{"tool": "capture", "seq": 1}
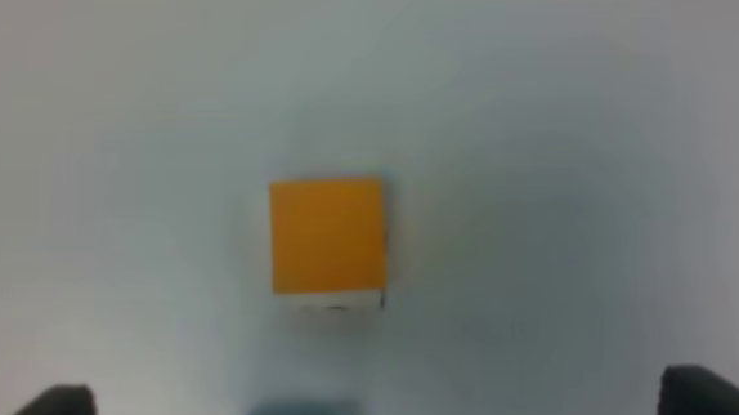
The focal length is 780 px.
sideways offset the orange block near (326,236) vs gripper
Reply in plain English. Best guess: 4 millimeters to the left.
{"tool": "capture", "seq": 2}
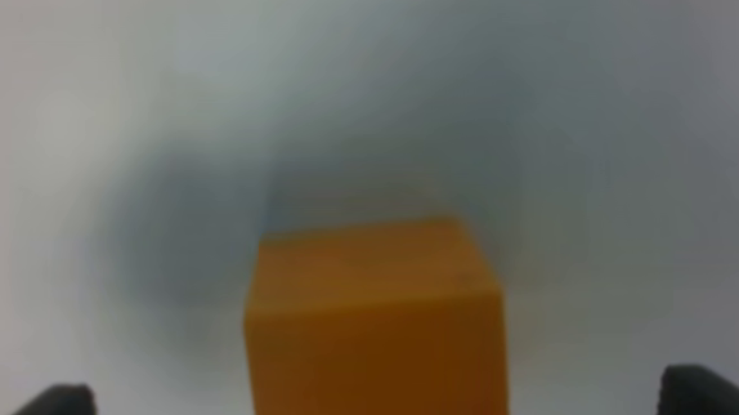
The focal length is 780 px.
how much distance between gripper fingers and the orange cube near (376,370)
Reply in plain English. About 7 millimeters.
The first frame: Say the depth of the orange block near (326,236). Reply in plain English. Looks like 276 millimeters.
